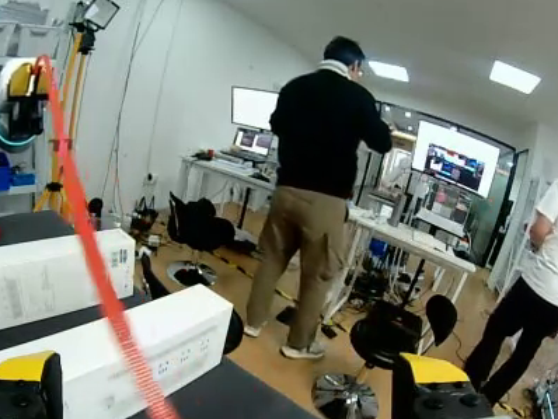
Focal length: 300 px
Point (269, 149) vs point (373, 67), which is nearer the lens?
point (269, 149)
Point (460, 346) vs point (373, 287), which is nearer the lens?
point (460, 346)
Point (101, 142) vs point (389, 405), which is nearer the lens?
point (389, 405)
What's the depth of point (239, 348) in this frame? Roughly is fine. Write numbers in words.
five feet
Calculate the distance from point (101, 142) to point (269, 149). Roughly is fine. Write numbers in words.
five feet
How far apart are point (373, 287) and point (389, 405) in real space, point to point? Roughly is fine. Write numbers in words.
five feet
